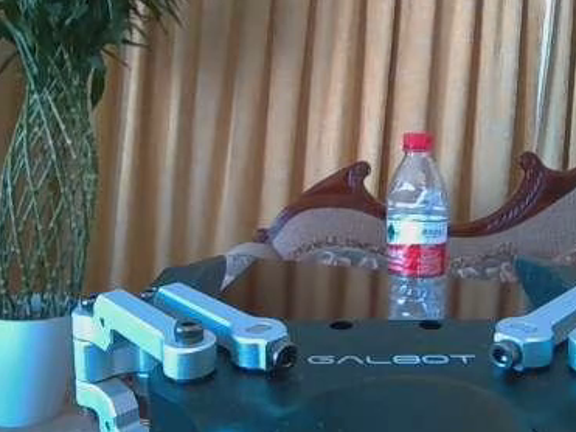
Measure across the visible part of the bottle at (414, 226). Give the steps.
Real size ~ 6.3 cm
Endpoints: (387, 226), (447, 226)
Size in pixels = 447 - 387 = 60 px
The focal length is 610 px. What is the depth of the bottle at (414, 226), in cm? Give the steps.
Depth = focal length * real size / size in pixels = 610 * 6.3 / 60 = 64.0 cm
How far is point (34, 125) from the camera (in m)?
1.961
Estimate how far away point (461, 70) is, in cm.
257.4
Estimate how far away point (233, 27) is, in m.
2.658
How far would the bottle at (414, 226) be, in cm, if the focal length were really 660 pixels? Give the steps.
Depth = focal length * real size / size in pixels = 660 * 6.3 / 60 = 69.3 cm
